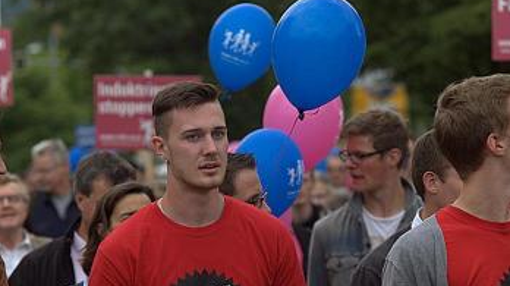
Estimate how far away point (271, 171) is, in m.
7.91
